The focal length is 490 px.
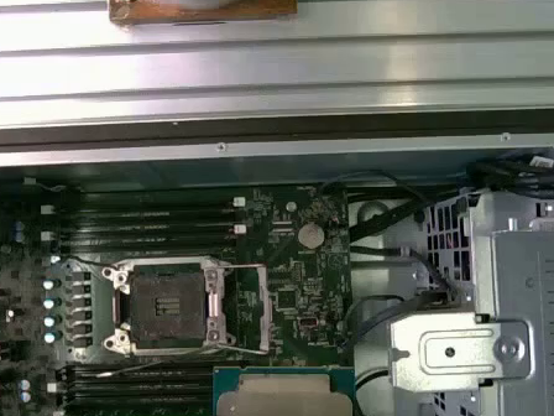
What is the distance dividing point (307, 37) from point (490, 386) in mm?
304

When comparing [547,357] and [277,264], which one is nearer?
[547,357]

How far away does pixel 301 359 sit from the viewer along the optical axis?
0.374m

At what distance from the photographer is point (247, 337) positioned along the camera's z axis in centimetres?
37.5

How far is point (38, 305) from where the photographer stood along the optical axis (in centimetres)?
37.5

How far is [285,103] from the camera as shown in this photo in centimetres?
42.1

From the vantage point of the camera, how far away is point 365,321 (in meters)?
0.382

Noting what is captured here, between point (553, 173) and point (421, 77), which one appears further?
point (421, 77)

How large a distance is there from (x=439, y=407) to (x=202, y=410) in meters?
0.181

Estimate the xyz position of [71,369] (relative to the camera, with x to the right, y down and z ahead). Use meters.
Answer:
(-0.162, 0.127, 0.370)

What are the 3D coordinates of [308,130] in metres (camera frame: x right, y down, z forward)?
(0.015, -0.037, 0.243)

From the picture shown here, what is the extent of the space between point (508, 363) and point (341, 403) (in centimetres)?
19.8

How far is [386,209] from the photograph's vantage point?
395 millimetres

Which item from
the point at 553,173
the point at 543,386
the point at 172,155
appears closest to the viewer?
the point at 172,155

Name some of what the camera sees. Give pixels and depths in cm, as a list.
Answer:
- motherboard [296,255]: 38.4 cm
- socket [170,306]: 37.6 cm

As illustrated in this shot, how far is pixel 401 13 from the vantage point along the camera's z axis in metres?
0.433

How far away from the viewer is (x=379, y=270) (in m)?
0.389

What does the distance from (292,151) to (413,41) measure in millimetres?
244
